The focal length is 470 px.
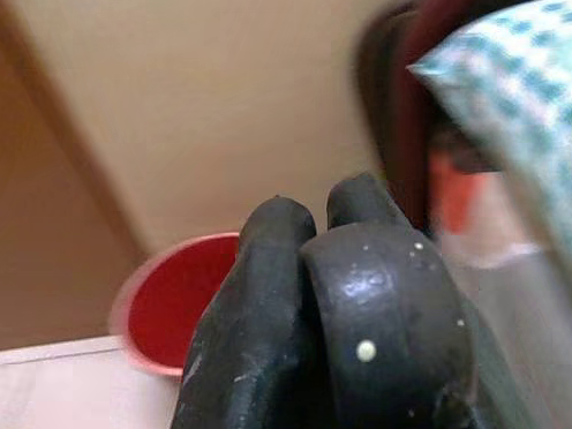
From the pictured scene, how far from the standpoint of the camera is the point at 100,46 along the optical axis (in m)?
0.603

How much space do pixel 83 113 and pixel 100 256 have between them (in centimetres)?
31.2

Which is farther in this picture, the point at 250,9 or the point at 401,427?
the point at 250,9

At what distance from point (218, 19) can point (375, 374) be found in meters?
0.580

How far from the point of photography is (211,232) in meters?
0.846

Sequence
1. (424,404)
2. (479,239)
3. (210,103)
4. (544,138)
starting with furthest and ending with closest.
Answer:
(210,103)
(479,239)
(544,138)
(424,404)

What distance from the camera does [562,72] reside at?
30.9 cm

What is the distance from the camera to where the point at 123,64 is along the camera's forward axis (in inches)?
24.36

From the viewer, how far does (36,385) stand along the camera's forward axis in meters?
1.037

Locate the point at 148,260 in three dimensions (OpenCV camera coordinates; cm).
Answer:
(-25.7, 8.4, 89.2)

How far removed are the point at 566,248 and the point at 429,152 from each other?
274mm

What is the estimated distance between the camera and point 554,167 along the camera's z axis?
288 mm

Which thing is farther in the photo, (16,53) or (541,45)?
(16,53)

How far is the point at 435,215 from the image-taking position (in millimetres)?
571

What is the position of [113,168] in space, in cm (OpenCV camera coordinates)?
(-27.3, -7.3, 74.9)

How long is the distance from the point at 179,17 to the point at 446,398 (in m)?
0.594

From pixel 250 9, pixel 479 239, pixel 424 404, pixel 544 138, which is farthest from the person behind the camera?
pixel 250 9

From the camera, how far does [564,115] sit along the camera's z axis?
291mm

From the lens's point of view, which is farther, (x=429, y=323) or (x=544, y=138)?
(x=544, y=138)

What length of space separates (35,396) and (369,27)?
990mm

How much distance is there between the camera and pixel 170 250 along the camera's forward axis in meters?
0.874

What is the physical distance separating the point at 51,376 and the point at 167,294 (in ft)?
1.398

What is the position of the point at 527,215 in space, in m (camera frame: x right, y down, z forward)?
(0.188, 0.000, 0.362)
